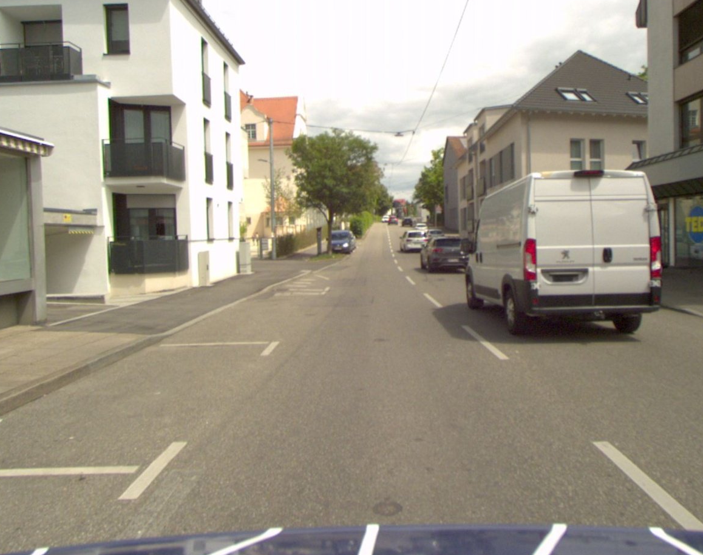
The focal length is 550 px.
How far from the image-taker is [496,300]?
9640 mm

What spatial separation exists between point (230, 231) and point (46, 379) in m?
16.8

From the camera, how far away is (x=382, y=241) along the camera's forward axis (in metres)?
56.6

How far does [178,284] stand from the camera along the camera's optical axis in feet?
59.2

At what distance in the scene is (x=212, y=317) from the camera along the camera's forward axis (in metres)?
13.2

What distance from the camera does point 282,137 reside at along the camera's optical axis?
225ft

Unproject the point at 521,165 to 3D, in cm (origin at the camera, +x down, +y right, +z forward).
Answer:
(-624, 946, 2987)

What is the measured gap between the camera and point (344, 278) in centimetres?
2289

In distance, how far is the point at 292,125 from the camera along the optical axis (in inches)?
2744

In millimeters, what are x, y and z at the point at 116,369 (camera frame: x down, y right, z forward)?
(1273, -3257, 7955)

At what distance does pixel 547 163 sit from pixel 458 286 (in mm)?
15359

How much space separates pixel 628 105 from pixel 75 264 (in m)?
29.8

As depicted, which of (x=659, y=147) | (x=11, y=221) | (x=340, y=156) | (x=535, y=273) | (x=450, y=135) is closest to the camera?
(x=535, y=273)

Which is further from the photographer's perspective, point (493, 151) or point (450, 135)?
point (450, 135)

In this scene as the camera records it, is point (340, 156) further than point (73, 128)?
Yes

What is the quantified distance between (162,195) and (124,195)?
113 cm

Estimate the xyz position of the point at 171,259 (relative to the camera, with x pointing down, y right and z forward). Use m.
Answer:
(-0.59, -5.58, 17.54)

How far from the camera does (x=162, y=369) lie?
791 cm

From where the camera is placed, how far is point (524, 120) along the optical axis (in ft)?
96.2

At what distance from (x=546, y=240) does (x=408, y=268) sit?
19.7 meters

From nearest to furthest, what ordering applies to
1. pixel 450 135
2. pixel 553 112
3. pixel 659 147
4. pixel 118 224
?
1. pixel 118 224
2. pixel 659 147
3. pixel 553 112
4. pixel 450 135

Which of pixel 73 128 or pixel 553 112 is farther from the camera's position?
pixel 553 112

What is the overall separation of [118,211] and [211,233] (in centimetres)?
388
